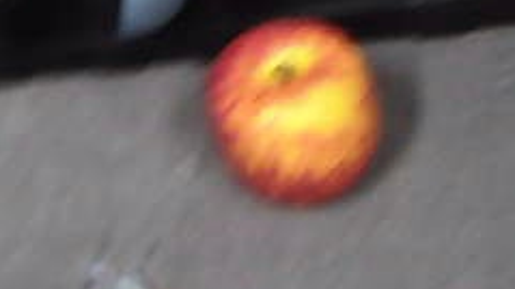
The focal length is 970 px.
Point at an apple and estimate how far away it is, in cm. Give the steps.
Location: (289, 85)
Endpoints: (263, 26), (331, 197)
Size in the image = √((331 − 263)² + (197 − 26)²) = 184 px
Physical size ≈ 7.7 cm
Distance = focal length × physical size ÷ size in the image = 970 × 7.7 ÷ 184 = 40.6 cm
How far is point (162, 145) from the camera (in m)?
0.483
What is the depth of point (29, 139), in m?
0.520
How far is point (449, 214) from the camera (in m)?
0.399
